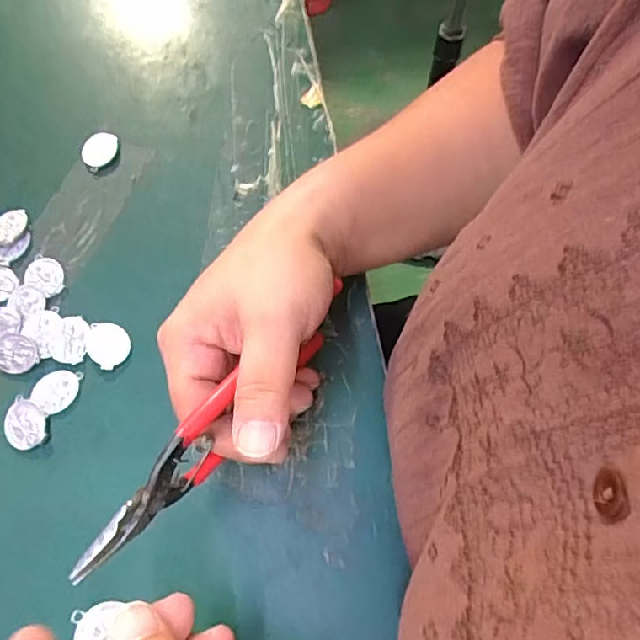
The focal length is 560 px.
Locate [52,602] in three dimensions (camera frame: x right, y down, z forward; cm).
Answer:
(-12.2, 12.9, 25.5)

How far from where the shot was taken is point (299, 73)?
37.5 centimetres

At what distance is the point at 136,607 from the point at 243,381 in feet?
0.27

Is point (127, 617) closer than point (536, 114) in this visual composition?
Yes

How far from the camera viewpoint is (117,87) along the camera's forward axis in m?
0.37

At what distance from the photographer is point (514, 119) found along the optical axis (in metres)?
0.29

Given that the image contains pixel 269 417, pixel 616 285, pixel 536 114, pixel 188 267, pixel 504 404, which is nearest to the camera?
pixel 616 285

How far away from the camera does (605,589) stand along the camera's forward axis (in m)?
0.14

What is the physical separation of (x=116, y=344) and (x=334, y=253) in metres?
0.13

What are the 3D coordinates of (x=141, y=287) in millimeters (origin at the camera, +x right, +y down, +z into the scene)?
(-101, -18, 317)

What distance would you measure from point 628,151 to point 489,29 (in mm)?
1610

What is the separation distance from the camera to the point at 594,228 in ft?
0.54

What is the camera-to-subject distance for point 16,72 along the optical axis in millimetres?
377

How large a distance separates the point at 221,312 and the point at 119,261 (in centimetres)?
13.0

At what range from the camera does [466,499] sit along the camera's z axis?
0.20 meters

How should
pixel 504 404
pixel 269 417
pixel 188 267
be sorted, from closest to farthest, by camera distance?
pixel 504 404 → pixel 269 417 → pixel 188 267

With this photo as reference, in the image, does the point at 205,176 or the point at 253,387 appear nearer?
the point at 253,387

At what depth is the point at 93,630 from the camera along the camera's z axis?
18.7cm

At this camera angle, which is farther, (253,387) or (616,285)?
(253,387)

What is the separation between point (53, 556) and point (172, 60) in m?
0.31

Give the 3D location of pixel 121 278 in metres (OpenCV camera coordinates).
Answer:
(-0.113, -0.024, 0.319)

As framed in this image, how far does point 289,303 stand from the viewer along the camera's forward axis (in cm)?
21.6

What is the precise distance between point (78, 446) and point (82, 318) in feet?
0.23
